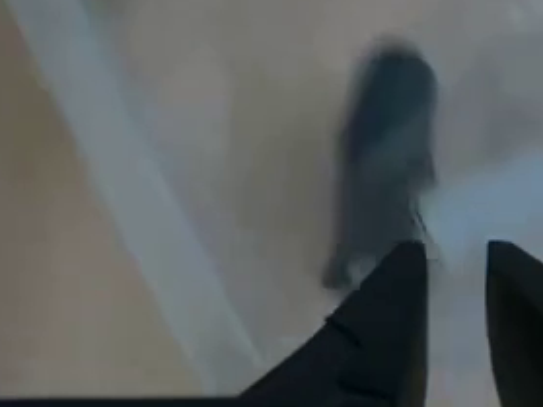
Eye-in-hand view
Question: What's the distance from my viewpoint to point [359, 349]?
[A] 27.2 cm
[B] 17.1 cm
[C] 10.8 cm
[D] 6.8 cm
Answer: D

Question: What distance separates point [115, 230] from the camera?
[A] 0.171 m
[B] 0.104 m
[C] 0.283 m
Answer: C

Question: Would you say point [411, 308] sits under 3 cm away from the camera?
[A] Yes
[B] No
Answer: B

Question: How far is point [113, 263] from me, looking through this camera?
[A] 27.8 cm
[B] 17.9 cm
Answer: A

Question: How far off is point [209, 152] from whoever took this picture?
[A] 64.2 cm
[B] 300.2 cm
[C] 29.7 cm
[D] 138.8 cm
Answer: C

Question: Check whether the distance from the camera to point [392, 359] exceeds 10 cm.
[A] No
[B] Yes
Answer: A

